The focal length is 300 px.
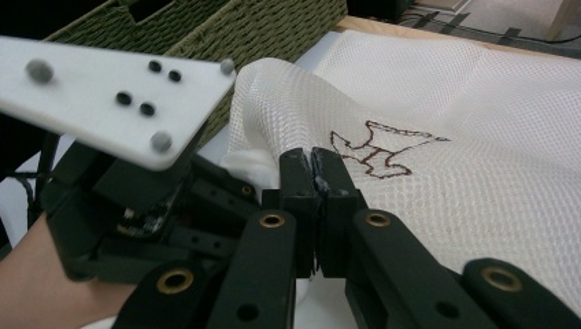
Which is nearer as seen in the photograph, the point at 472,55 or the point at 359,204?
the point at 359,204

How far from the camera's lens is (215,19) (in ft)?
1.042

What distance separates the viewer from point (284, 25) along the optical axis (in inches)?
15.28

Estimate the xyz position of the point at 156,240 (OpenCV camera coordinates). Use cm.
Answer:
(-5.4, 3.1, 12.0)

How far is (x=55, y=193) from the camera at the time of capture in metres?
0.114

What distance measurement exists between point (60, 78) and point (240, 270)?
7.2cm

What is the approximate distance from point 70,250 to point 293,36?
37.6 centimetres

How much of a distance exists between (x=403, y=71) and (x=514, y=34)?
4.853 ft

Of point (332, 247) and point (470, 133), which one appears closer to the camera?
point (332, 247)

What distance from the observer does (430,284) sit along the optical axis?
2.08 inches

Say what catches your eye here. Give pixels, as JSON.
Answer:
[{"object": "mesh bag", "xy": [274, 88]}]

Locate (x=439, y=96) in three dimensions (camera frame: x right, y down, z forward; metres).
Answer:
(0.156, -0.070, 0.309)

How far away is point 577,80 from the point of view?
26.8cm

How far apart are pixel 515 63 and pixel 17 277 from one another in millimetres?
426

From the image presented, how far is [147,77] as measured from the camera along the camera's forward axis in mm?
96

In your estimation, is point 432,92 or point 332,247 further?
point 432,92

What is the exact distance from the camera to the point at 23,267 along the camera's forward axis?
0.477ft

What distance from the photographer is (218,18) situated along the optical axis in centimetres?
32.0
